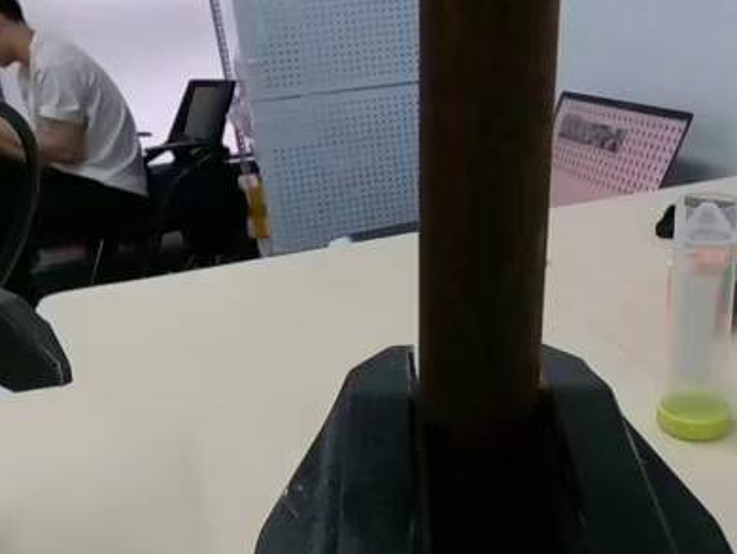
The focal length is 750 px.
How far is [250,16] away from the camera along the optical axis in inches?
52.01

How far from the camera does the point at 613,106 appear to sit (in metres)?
1.029

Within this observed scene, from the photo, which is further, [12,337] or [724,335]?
[724,335]

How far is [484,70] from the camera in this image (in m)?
0.065

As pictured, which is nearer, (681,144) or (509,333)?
(509,333)

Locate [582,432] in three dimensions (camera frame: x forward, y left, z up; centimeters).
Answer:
(7.1, -2.1, -1.5)

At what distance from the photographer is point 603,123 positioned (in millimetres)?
1042

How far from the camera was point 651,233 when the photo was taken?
64.9 cm

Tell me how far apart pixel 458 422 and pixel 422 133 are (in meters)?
0.028

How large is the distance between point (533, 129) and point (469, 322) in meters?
0.018

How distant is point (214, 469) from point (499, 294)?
337 mm

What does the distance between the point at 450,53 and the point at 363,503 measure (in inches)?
1.57

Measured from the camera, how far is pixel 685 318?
13.67 inches

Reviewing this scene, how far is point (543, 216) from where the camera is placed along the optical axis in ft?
0.226

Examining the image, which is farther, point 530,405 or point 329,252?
point 329,252

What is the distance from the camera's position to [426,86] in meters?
0.068

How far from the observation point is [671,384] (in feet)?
1.185

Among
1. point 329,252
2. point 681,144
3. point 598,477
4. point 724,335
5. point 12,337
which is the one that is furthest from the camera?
point 681,144

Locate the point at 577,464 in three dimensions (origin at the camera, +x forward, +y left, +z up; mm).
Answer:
(67, -19, -17)

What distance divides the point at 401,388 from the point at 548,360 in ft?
0.056

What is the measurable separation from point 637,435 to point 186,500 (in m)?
0.320

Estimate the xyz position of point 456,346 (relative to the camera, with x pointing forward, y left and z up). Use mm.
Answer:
(71, -8, -7)

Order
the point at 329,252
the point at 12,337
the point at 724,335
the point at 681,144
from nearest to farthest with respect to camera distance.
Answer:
the point at 12,337 < the point at 724,335 < the point at 329,252 < the point at 681,144
